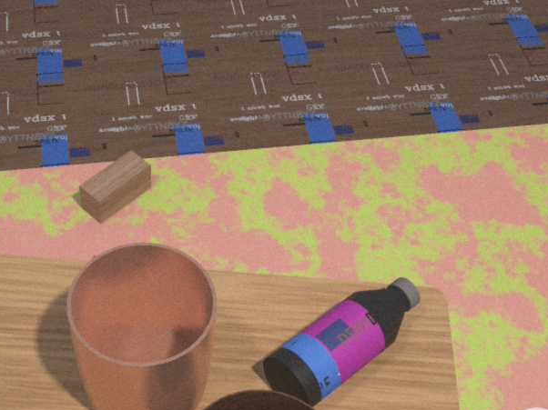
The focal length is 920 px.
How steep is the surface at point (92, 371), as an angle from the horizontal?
89°

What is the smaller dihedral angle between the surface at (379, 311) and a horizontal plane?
17°

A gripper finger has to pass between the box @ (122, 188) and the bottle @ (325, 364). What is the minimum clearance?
23.7 centimetres

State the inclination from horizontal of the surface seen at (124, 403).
88°

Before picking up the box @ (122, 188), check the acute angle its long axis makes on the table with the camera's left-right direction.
49°

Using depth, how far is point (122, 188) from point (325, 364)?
28.5 centimetres

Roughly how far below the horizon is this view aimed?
49°

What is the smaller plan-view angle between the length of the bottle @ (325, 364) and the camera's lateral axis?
43°

